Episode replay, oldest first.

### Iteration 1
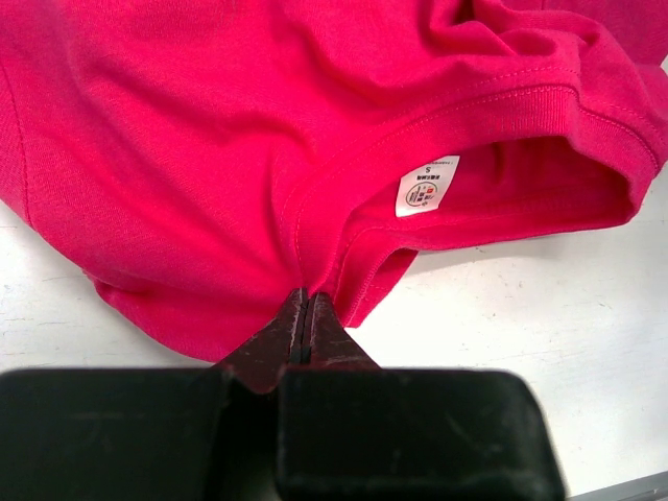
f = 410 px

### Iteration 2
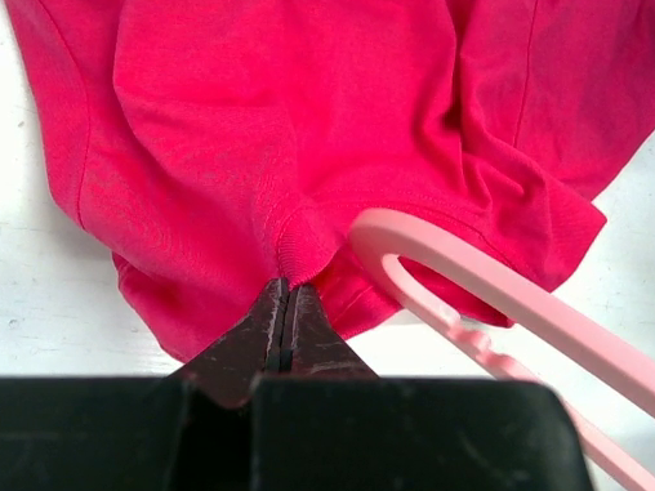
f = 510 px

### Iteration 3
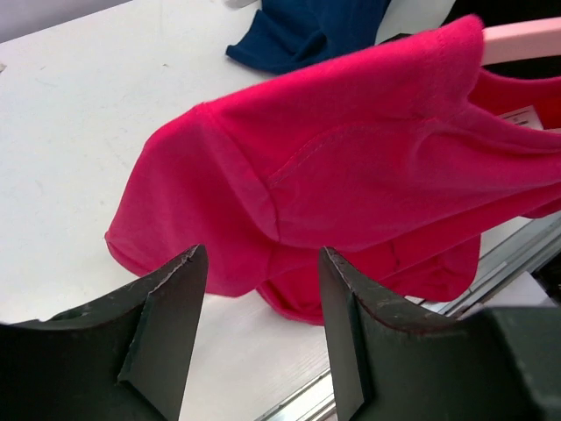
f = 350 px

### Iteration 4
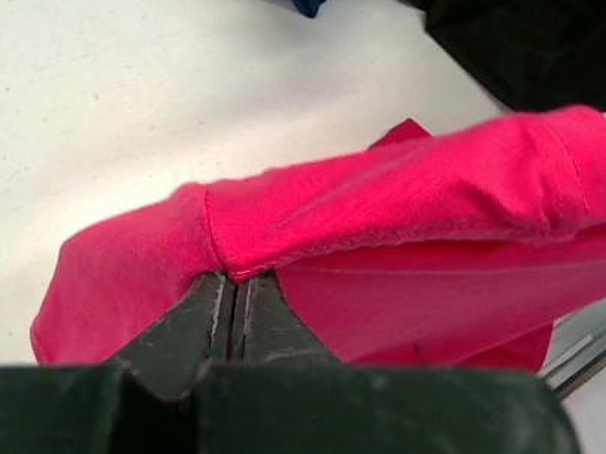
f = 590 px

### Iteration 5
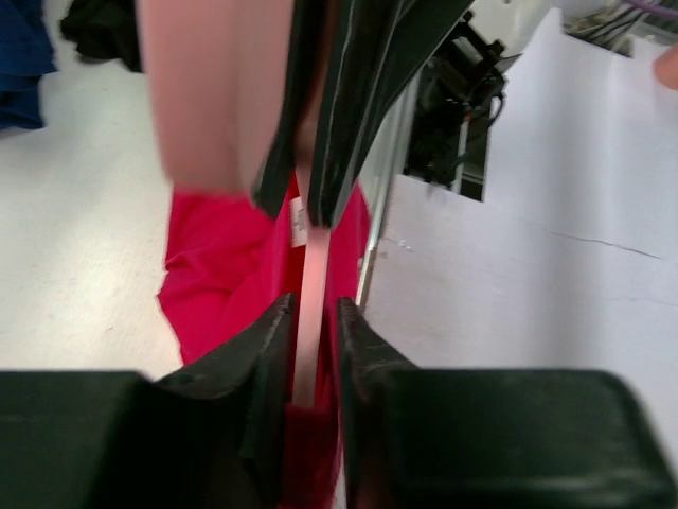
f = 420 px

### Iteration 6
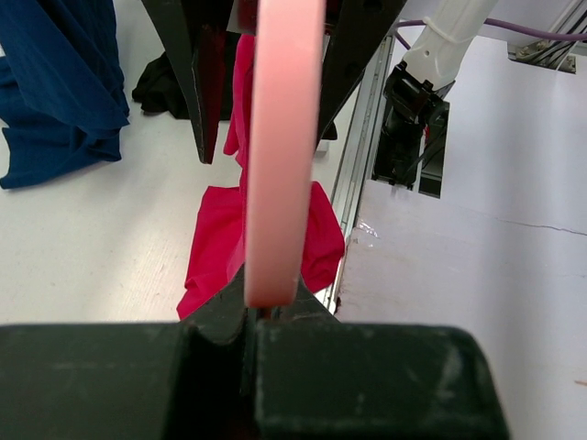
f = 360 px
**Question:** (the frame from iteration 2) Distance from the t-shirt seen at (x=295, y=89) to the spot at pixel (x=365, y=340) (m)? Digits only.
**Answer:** 0.147

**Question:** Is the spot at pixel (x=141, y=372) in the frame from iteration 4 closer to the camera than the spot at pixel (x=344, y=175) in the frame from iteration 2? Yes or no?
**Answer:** Yes.

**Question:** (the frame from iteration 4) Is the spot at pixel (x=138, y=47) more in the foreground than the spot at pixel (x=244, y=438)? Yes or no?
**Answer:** No.

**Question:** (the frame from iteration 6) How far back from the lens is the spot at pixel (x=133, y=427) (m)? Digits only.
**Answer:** 0.032

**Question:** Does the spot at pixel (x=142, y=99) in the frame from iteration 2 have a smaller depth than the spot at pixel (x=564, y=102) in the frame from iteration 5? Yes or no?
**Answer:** Yes.

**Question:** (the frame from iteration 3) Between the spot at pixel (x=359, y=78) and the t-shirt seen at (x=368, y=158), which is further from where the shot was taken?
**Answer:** t-shirt seen at (x=368, y=158)

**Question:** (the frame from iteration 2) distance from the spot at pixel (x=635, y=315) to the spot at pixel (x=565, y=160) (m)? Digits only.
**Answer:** 0.135

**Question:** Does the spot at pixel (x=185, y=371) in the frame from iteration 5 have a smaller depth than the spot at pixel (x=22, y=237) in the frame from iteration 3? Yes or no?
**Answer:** Yes.

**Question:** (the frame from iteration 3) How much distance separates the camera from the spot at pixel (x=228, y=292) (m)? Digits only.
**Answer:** 0.260

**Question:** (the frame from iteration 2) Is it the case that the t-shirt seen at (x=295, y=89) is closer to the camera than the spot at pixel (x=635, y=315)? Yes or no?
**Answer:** Yes.

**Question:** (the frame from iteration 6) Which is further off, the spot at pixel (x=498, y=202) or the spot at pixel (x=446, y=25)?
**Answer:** spot at pixel (x=498, y=202)

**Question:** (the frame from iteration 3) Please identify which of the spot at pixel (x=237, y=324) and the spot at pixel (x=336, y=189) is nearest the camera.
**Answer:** spot at pixel (x=336, y=189)

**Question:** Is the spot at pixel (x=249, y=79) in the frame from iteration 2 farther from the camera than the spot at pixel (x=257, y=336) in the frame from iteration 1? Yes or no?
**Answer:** Yes.

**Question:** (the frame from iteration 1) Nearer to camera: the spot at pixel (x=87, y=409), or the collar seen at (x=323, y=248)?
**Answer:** spot at pixel (x=87, y=409)

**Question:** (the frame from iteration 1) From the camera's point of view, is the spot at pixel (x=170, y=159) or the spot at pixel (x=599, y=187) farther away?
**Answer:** spot at pixel (x=599, y=187)

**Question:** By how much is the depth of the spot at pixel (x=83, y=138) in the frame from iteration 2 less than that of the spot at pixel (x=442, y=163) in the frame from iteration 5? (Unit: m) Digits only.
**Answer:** 0.321

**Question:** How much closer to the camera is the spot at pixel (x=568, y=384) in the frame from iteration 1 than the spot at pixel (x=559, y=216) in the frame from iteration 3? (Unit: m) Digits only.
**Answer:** 0.283

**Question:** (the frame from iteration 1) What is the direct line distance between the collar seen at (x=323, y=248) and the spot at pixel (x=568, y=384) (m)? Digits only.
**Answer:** 0.185

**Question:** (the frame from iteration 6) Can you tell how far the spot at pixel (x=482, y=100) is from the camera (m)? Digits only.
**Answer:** 0.669

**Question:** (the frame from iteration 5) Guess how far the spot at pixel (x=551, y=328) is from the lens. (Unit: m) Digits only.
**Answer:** 0.505

